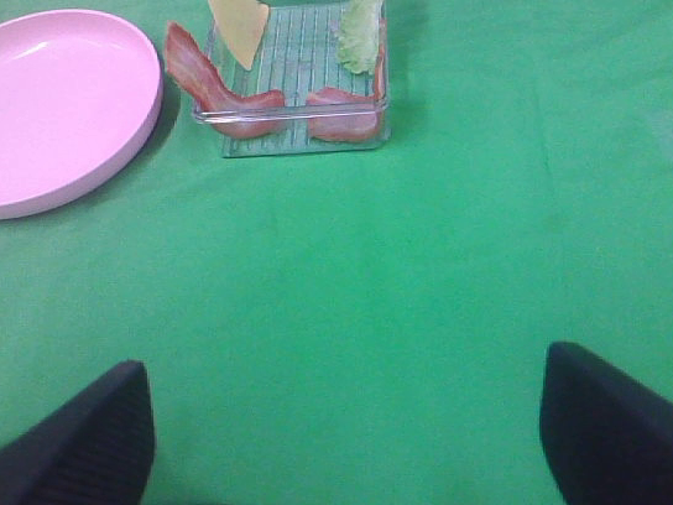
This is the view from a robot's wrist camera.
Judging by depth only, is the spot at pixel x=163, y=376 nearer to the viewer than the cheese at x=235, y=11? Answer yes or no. yes
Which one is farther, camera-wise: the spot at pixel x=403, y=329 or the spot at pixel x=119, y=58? spot at pixel x=119, y=58
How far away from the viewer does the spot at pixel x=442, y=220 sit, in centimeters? 39.5
